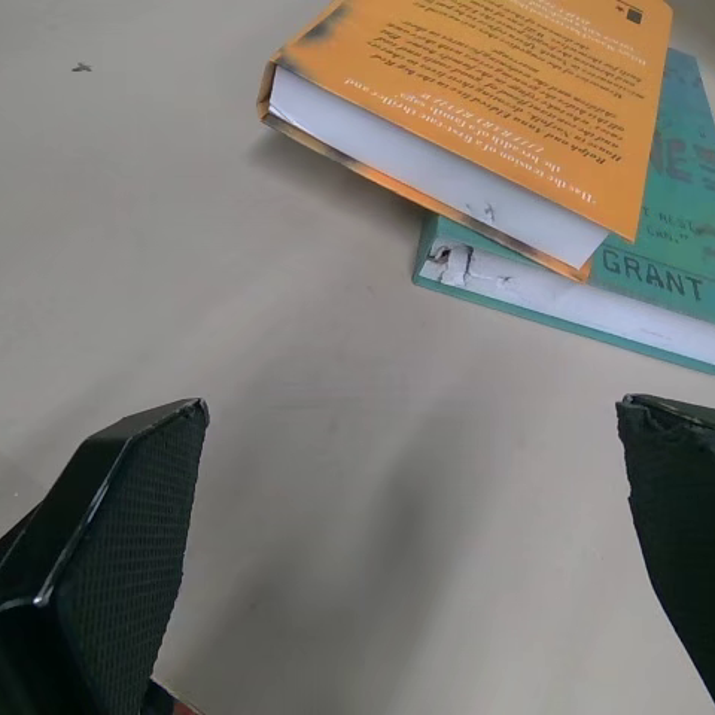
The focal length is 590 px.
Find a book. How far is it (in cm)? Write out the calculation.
Pixel: (505, 112)
Endpoints: (263, 80), (648, 144)
Apparent span = √((648 − 263)² + (144 − 80)²) = 390 px
Real span ≈ 17.3 cm
Distance = focal length × real span ÷ apparent span = 590 × 17.3 ÷ 390 = 26.2 cm
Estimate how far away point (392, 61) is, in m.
0.24
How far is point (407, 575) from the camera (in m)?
0.18
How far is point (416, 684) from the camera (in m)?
0.17
